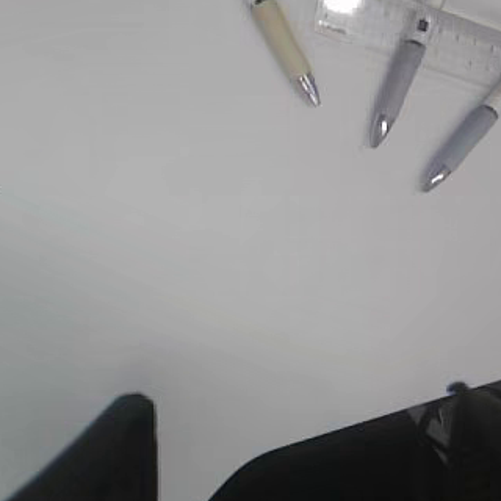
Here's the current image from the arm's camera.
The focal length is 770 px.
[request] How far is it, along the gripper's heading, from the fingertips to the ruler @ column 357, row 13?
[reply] approximately 29.1 centimeters
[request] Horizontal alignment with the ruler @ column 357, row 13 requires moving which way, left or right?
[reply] right
